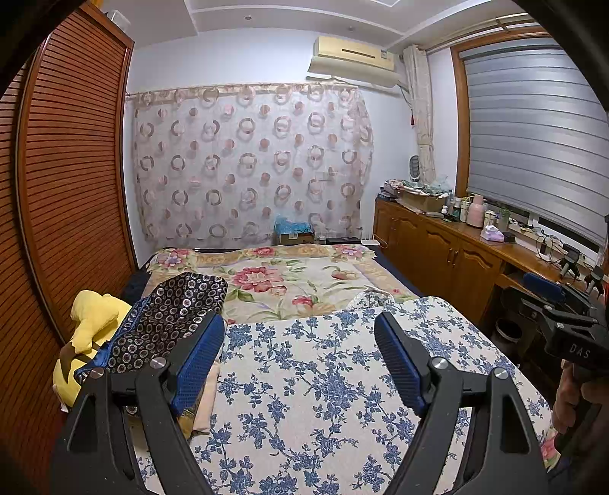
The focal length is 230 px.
Question: Where in the image can you see the bed?
Answer: [305, 278]

Question: Tell me the distance between the camera and the blue-flowered cloth at [322, 384]. I need it in m.
Answer: 0.31 metres

